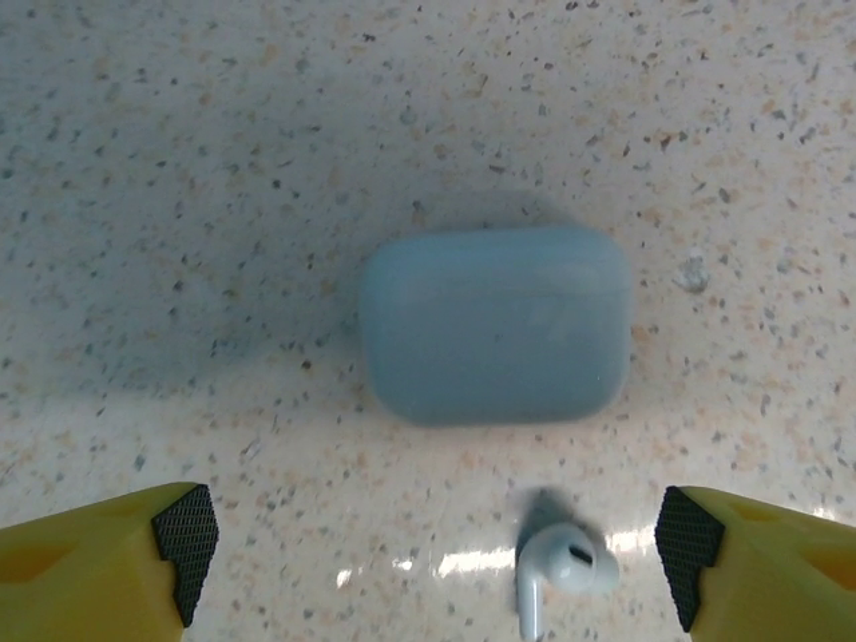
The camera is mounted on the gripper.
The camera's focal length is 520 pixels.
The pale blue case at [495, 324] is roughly 0.059 m across.
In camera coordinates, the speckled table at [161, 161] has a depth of 0.129 m.
